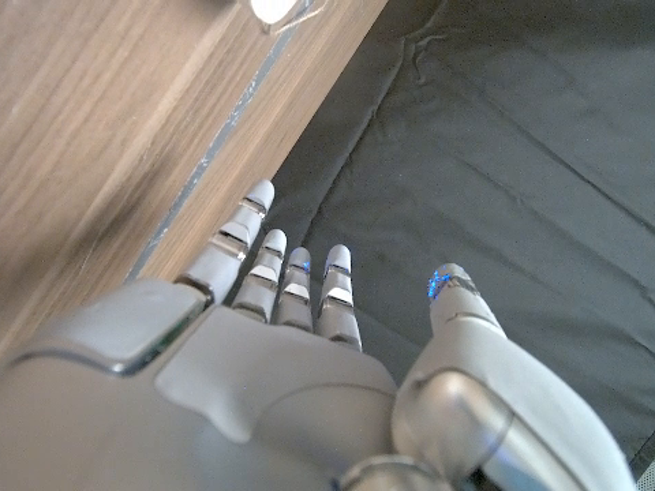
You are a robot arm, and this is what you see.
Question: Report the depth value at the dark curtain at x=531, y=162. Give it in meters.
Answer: 0.530 meters

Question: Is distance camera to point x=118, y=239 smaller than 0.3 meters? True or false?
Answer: True

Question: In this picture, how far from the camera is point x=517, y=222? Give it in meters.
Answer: 0.534 meters

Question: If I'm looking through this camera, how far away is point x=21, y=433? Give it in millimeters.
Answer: 42 millimeters

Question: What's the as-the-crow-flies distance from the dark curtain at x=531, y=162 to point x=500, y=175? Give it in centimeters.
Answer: 5.6 centimeters

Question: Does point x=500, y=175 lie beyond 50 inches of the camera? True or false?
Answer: False

